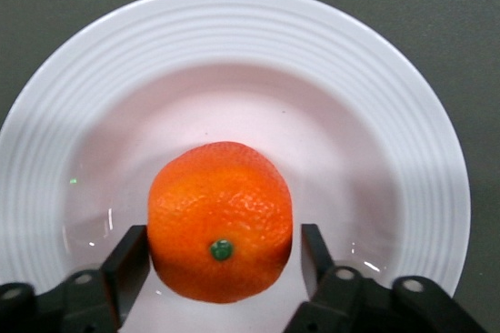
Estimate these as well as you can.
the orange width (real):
6 cm
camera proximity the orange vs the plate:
the orange
